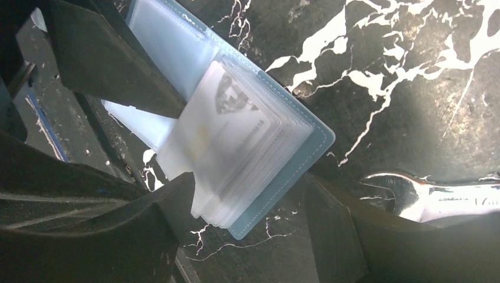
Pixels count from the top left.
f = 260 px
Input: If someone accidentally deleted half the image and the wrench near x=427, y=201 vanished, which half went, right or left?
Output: right
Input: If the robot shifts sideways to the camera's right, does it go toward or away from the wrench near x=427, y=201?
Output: toward
